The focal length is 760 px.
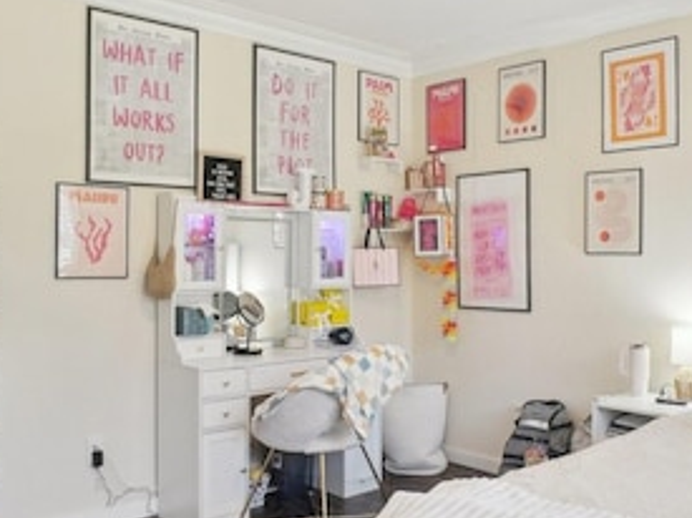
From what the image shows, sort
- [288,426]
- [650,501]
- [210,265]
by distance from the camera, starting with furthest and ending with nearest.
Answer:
[210,265] → [288,426] → [650,501]

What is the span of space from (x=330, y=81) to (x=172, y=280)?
1586mm

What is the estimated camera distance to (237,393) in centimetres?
370

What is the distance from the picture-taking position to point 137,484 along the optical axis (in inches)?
153

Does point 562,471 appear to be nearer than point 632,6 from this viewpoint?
Yes

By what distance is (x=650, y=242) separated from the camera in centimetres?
368

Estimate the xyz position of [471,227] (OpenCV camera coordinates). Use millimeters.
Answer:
(786, -192, 4567)

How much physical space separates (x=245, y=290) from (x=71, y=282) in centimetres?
90

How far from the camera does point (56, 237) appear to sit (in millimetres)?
3656

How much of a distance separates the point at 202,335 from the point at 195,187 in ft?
2.52

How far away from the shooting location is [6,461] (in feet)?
11.6

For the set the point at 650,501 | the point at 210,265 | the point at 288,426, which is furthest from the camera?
the point at 210,265

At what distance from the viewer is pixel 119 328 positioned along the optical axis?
3840mm

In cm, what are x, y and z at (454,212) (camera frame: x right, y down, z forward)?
(69, -29, 467)

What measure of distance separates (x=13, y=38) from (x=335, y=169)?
5.97 ft

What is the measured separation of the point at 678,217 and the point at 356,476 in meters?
2.13

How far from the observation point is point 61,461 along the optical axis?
368 centimetres

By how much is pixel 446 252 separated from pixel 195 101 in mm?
1711

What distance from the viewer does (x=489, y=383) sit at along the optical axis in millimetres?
4482

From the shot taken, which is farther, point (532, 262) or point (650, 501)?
point (532, 262)

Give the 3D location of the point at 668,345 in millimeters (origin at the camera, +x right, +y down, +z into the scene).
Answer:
(1616, 437, 3603)

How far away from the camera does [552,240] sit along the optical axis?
4.15 m
